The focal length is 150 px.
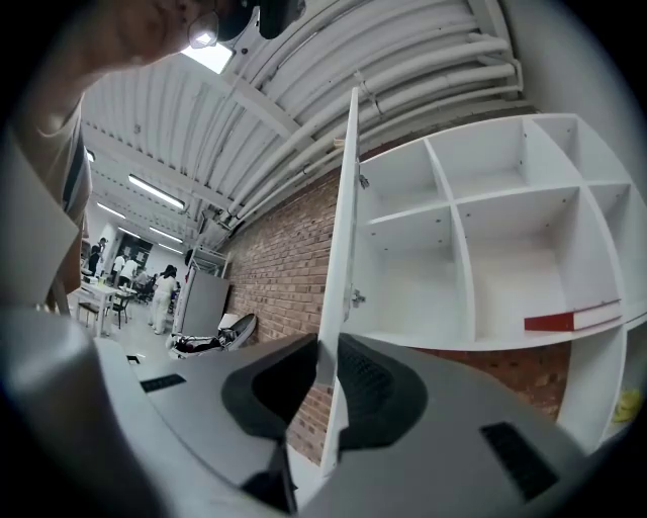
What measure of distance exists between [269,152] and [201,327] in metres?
2.357

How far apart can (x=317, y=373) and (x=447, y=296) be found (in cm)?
52.4

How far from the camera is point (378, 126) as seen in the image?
0.873m

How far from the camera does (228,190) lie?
2.244 meters

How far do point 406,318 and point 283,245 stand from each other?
1182mm

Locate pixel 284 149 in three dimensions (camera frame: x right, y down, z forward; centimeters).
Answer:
(-36.6, -94.4, 112.4)

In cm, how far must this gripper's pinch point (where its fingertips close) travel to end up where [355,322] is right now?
32.2

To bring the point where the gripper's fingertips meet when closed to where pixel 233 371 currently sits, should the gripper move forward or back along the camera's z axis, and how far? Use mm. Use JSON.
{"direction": "back", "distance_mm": 61}

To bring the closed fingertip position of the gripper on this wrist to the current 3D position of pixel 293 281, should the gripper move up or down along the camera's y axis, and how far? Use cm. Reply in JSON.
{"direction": "down", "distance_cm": 11.4}

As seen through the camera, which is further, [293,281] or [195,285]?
[195,285]

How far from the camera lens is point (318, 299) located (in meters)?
0.884

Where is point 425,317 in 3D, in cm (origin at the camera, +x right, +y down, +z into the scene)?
(33.5, 19.9, 45.2)

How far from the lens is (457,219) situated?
283mm

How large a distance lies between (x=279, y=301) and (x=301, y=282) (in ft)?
0.902

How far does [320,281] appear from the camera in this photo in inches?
36.38

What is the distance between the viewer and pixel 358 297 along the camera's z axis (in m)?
0.419

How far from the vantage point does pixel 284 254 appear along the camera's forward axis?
1.317 metres

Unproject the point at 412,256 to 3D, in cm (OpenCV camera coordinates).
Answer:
(33.4, -1.0, 54.9)

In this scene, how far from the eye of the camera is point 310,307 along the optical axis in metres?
0.905

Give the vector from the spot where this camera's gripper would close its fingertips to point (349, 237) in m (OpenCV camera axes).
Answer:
(0.025, -0.071, 0.017)

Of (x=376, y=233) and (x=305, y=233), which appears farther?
(x=305, y=233)

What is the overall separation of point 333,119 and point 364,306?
158.7 cm

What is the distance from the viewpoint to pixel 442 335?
39.4 cm

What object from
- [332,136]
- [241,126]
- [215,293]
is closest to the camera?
[332,136]

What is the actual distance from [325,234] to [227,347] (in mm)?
1124

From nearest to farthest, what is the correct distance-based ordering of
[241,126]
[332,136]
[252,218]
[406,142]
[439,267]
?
[439,267] → [406,142] → [332,136] → [241,126] → [252,218]

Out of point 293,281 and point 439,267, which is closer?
point 439,267
